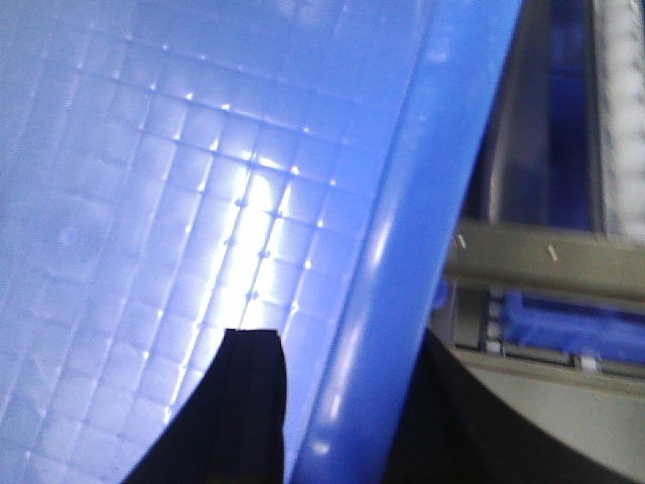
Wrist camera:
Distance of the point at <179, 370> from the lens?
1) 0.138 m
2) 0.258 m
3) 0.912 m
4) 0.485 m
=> 2
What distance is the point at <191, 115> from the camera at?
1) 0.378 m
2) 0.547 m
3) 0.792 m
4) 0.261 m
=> 4
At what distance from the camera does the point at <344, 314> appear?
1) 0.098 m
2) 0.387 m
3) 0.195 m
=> 1
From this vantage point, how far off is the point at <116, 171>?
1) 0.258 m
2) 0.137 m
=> 1
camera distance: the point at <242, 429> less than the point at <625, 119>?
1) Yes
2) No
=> 1
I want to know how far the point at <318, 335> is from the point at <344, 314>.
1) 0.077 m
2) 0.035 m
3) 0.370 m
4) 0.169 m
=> 4
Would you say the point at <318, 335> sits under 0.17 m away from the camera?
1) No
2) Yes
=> 1
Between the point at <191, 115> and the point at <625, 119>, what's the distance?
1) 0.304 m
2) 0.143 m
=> 1
